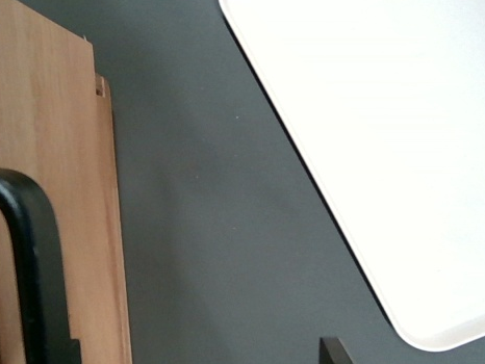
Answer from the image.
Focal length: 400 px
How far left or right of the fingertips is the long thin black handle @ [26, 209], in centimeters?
4.1 cm to the left

